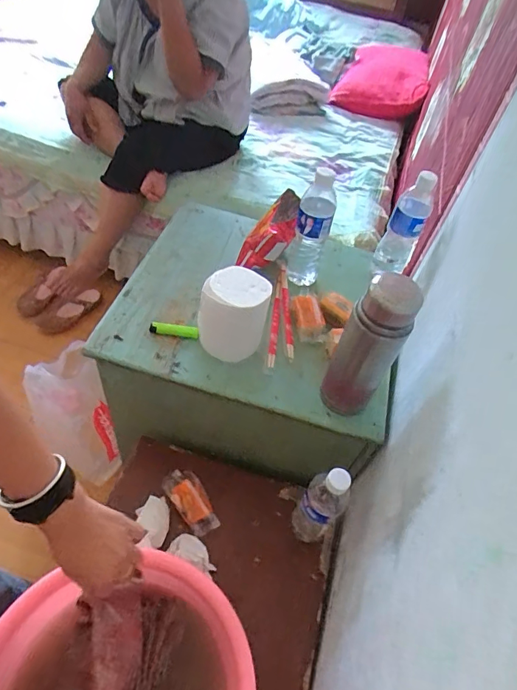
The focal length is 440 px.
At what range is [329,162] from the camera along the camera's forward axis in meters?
1.571

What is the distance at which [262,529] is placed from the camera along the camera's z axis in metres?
0.790

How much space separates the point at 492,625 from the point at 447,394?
10.24 inches

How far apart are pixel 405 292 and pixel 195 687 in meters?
0.571

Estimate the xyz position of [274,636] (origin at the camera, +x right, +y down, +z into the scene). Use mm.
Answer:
(25, 459, 700)

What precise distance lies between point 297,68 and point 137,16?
39.73 inches

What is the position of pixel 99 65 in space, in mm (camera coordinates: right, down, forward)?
(-528, -928, 1476)

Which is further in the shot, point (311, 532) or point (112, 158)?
point (112, 158)

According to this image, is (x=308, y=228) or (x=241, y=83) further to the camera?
(x=241, y=83)

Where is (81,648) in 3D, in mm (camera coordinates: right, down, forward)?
(-242, 416, 608)

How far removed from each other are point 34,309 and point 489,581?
5.518 ft

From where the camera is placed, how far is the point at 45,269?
1.715m

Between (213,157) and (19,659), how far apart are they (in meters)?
1.396

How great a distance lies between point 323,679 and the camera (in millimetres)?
589

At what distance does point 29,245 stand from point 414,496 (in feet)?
5.476

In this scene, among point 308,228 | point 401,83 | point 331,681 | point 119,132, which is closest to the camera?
point 331,681

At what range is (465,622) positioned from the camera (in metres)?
0.326

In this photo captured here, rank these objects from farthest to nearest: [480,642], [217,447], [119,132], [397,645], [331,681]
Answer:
[119,132] > [217,447] > [331,681] > [397,645] > [480,642]

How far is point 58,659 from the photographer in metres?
0.592

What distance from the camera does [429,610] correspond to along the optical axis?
397mm

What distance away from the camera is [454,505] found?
0.416 metres

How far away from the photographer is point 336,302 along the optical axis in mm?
775

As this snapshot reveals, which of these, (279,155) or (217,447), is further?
(279,155)
